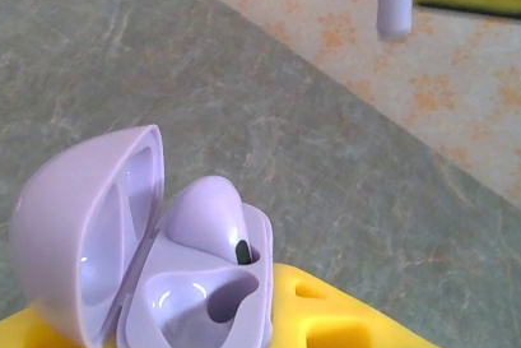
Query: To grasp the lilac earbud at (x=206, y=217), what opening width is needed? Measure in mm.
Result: 12mm
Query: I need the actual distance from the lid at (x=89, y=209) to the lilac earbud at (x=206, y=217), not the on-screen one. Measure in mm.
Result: The distance is about 25mm.
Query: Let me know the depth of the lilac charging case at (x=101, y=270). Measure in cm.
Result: The camera is 6.9cm from the lilac charging case at (x=101, y=270).
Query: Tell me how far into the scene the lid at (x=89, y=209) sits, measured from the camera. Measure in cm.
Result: 6.1cm.
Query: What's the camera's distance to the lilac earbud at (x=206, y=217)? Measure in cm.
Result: Roughly 8.0cm.
